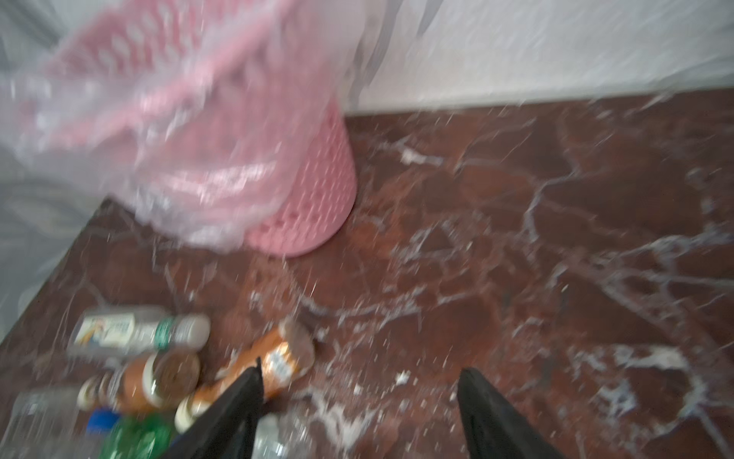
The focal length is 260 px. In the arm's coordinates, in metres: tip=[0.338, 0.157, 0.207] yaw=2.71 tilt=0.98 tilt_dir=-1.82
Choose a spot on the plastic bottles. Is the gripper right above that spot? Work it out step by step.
Plastic bottles: pixel (138, 381)
Where the gripper would land: (409, 377)
Error right in the image ≈ -0.286 m
Error up in the image ≈ -0.001 m
Image right, in the arm's axes = (cos(yaw), sin(yaw)) = (cos(2.71), sin(2.71)) = (-0.908, 0.418)
Image up, in the arm's axes = (-sin(yaw), cos(yaw)) = (-0.418, -0.908)
Move = error right × image right + error up × image up = -0.286 × (-0.908, 0.418) + (-0.001) × (-0.418, -0.908) = (0.260, -0.119) m
Target = tip + move = (0.338, 0.157) + (0.260, -0.119) = (0.598, 0.038) m
Length of the move = √(0.260² + (-0.119)²) = 0.286 m
Lined up (within 0.02 m)? 0.286 ≥ 0.02, so no
